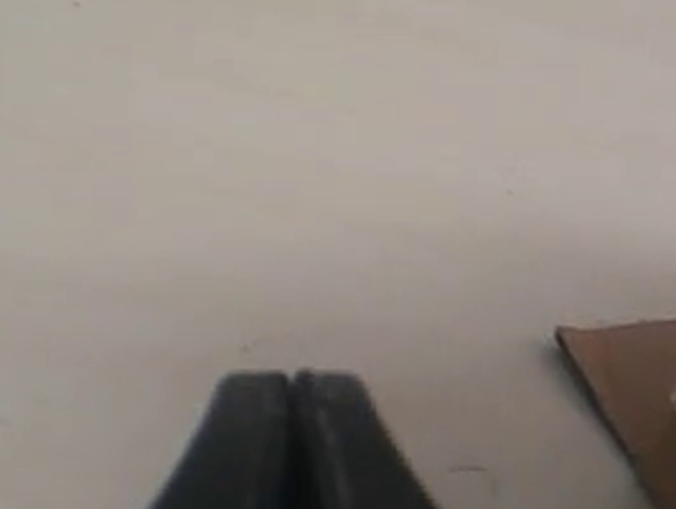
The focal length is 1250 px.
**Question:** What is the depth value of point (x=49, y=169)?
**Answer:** 41.9 cm

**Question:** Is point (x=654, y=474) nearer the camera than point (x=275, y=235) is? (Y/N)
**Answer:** Y

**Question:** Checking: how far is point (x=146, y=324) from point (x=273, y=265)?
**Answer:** 5.2 cm

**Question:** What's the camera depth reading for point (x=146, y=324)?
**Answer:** 37.3 cm

